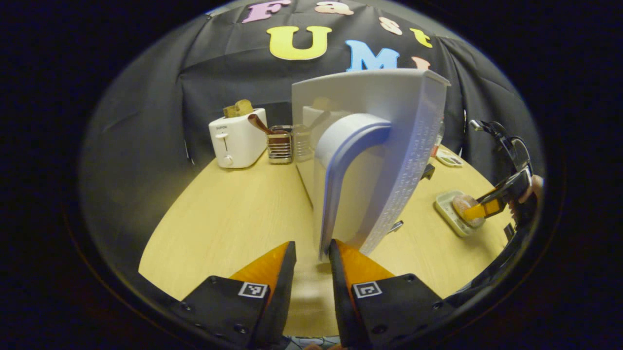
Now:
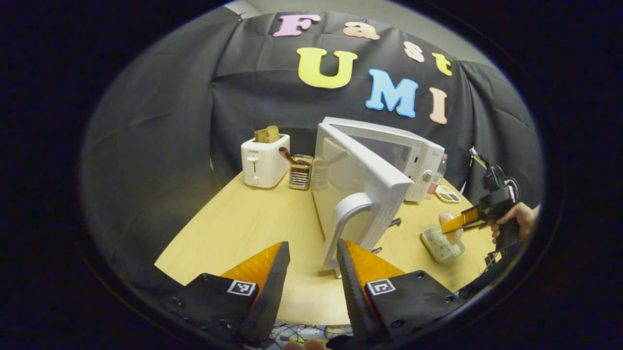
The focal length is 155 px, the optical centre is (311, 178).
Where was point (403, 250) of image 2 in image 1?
[417, 225]
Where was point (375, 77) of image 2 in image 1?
[353, 46]
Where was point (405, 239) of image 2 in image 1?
[418, 212]
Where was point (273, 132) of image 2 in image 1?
[244, 106]
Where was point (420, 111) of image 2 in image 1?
hidden
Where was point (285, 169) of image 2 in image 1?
[263, 143]
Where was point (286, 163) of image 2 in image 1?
[262, 135]
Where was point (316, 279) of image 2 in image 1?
[315, 276]
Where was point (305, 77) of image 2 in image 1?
[277, 52]
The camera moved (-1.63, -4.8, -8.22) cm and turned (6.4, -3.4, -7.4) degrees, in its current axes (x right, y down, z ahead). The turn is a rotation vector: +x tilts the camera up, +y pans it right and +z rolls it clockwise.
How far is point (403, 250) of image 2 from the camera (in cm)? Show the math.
Match in image 1: (417, 225)
Lens distortion: too large to triangulate
Depth by eye: about 31.2 cm
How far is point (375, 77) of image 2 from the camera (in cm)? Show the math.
Match in image 1: (353, 46)
Lens distortion: too large to triangulate
Depth by eye: about 68.9 cm
